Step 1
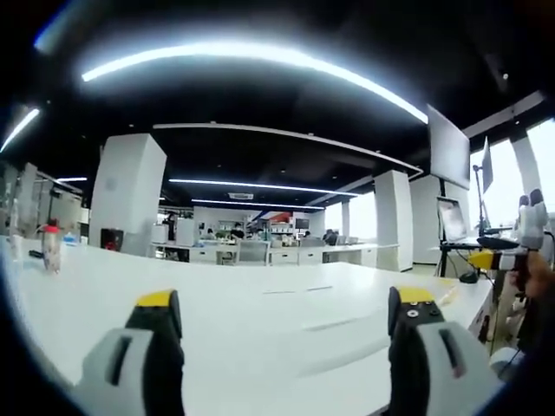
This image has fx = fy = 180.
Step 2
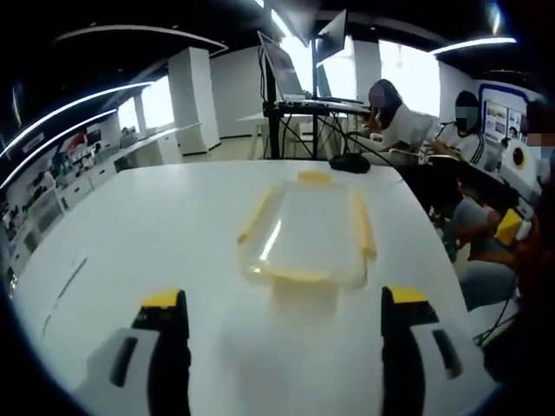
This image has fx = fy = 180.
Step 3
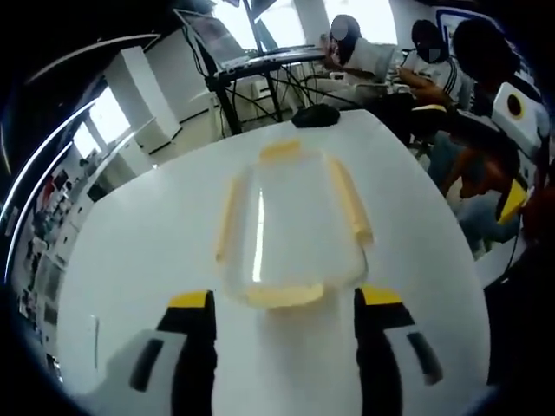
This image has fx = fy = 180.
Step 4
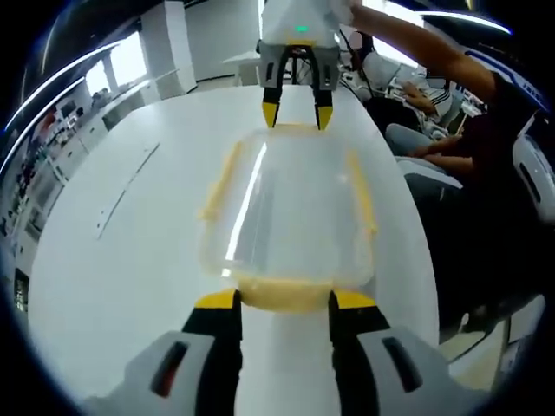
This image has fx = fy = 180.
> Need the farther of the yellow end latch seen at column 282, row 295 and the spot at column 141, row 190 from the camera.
Between the yellow end latch seen at column 282, row 295 and the spot at column 141, row 190, the one lying at greater depth is the spot at column 141, row 190.
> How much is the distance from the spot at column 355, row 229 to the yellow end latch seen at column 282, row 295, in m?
The real-world distance between the spot at column 355, row 229 and the yellow end latch seen at column 282, row 295 is approximately 0.14 m.
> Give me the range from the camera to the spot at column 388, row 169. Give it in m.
Seen from the camera, the spot at column 388, row 169 lies at a depth of 0.31 m.
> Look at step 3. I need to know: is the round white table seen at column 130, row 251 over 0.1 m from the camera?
yes
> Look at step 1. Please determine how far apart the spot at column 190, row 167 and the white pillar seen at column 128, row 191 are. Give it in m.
The real-world distance between the spot at column 190, row 167 and the white pillar seen at column 128, row 191 is approximately 2.05 m.
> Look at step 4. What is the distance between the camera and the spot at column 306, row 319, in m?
Measured from the camera, the spot at column 306, row 319 is 0.16 m away.
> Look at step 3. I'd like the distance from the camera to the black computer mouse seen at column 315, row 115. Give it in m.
The picture puts the black computer mouse seen at column 315, row 115 at a depth of 0.31 m.
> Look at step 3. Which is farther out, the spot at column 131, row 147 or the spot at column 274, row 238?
Between the spot at column 131, row 147 and the spot at column 274, row 238, the more distant from the lens is the spot at column 131, row 147.
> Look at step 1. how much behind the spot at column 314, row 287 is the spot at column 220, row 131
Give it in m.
The spot at column 220, row 131 is farther from the camera than the spot at column 314, row 287 by 2.13 m.
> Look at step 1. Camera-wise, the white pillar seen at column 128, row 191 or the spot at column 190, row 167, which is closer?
Comparing how far the white pillar seen at column 128, row 191 and the spot at column 190, row 167 are from the camera, the nearer is the white pillar seen at column 128, row 191.
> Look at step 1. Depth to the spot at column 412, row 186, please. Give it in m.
The distance between the camera and the spot at column 412, row 186 comes out to 4.30 m.
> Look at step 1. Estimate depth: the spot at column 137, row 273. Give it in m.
Along the camera's viewing axis, the spot at column 137, row 273 is 0.58 m out.
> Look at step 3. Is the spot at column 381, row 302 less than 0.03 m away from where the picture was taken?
no
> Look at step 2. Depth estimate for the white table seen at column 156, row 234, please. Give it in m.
Along the camera's viewing axis, the white table seen at column 156, row 234 is 0.24 m out.
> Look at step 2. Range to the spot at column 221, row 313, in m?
The spot at column 221, row 313 lies at roughly 0.14 m from the camera.
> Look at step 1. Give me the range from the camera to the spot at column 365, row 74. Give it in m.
The depth of the spot at column 365, row 74 is 1.53 m.
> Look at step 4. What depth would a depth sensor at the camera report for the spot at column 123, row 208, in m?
The scene depth at the spot at column 123, row 208 is 0.25 m.
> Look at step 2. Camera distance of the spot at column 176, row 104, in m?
In camera coordinates, the spot at column 176, row 104 has a depth of 3.09 m.
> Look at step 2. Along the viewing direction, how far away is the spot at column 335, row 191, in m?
The spot at column 335, row 191 appears at a camera distance of 0.29 m.
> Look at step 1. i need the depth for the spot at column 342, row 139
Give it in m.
The spot at column 342, row 139 sits 3.09 m from the camera.
